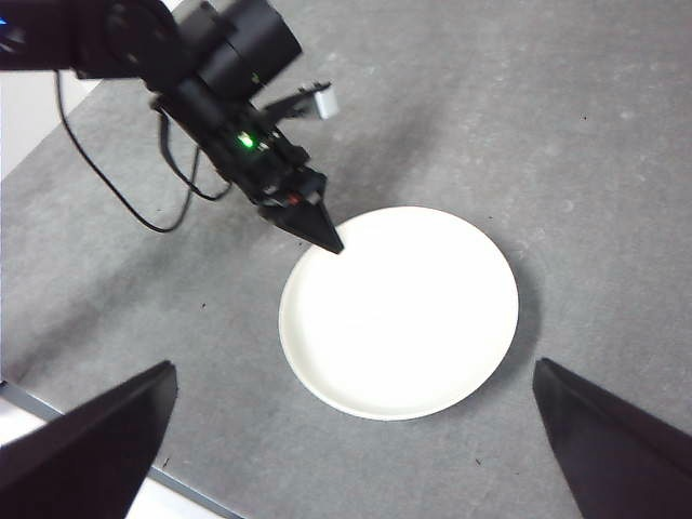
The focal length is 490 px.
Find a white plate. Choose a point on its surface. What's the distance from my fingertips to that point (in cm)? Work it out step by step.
Where the fingertips would meet: pixel (358, 375), depth: about 12.3 cm
White plate: pixel (395, 324), depth: about 43.9 cm
Ahead = object depth - fingertip depth = 43.9 - 12.3 = 31.6 cm
Right of the fingertips: about 3.5 cm
Down from the fingertips: about 3.1 cm
Distance = sqrt(ahead^2 + right^2 + down^2) = sqrt(31.6^2 + 3.5^2 + 3.1^2) = 31.9 cm
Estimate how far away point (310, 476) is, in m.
0.392
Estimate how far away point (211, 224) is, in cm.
58.3
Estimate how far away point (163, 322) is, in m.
0.517
